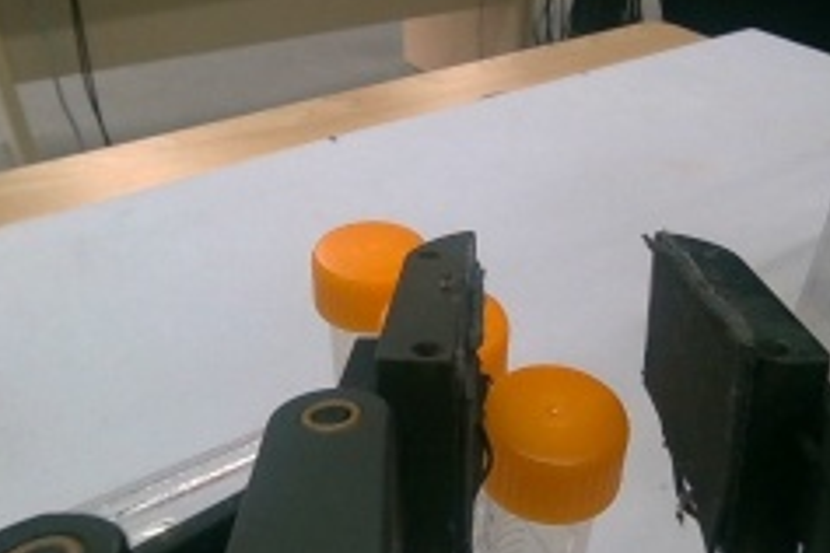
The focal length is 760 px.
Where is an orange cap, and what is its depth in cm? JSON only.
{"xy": [555, 414], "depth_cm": 10.2}
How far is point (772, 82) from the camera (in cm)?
55.0
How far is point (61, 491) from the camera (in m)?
0.236
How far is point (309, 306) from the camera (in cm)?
31.7
